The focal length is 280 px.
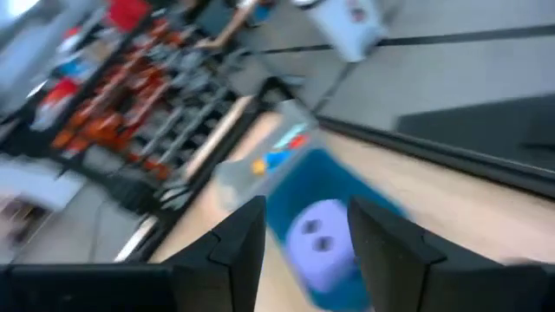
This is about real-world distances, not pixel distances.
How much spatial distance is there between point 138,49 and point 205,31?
1.664ft

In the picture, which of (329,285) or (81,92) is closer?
(329,285)

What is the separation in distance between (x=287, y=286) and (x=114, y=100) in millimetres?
2115

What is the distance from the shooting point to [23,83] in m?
3.926

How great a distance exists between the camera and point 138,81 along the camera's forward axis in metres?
2.010

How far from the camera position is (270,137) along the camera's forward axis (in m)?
0.534

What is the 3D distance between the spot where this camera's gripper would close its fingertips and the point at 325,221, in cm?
19.2

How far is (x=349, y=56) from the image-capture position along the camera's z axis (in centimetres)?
214.2

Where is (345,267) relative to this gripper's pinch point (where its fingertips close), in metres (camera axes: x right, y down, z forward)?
(0.053, 0.085, 0.153)

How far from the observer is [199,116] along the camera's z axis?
7.366 ft

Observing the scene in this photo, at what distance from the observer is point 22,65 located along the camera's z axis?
3.877 metres

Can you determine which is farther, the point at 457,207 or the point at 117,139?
the point at 117,139

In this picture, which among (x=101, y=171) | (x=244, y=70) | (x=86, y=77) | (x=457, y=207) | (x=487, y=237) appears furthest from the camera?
(x=244, y=70)

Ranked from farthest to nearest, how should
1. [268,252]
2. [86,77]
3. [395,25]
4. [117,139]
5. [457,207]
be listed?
[117,139] > [395,25] > [86,77] > [268,252] > [457,207]

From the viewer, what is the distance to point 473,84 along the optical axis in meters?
1.363

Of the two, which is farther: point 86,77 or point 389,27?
point 389,27

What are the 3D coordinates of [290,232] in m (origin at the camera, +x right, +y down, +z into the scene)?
(0.014, 0.085, 0.315)

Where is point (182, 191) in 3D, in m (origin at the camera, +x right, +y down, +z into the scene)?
(-0.245, 0.088, 0.710)

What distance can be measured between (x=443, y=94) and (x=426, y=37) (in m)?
0.548

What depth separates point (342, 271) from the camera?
0.863 feet

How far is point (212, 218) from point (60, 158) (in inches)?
14.36

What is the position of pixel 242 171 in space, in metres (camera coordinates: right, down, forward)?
(-0.071, 0.027, 0.547)

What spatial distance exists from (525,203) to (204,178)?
2.028 feet

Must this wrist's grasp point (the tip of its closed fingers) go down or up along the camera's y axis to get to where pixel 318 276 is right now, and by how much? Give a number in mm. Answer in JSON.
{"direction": "down", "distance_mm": 94}

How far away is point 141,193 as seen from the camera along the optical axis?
64.3cm

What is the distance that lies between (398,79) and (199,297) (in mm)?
1929

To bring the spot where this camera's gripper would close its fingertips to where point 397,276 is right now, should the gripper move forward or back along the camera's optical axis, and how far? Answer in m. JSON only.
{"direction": "back", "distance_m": 0.041}
